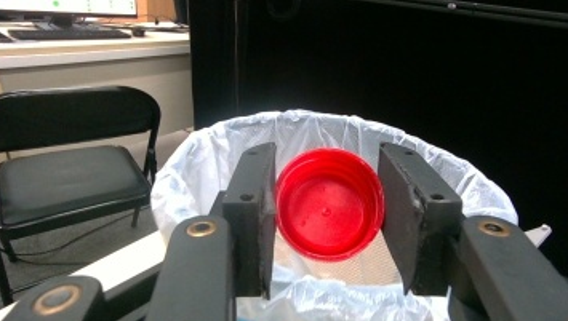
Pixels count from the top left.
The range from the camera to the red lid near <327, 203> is 10.7 centimetres.
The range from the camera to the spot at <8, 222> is 91.7 centimetres.
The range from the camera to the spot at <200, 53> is 149.6 centimetres.
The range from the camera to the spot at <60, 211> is 97.4 centimetres.
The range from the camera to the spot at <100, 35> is 153.4 centimetres.
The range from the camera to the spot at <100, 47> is 146.2 centimetres.
